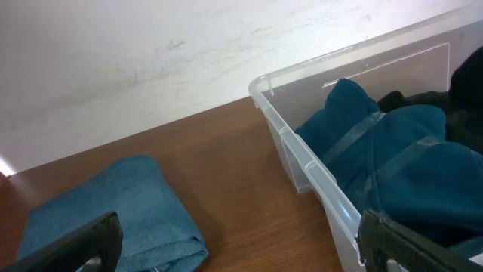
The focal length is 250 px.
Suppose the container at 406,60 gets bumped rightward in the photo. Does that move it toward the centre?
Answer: no
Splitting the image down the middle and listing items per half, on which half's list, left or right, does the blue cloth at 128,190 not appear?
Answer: right
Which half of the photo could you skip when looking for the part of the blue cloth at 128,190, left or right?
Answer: right
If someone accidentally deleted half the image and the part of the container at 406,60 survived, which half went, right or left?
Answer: left
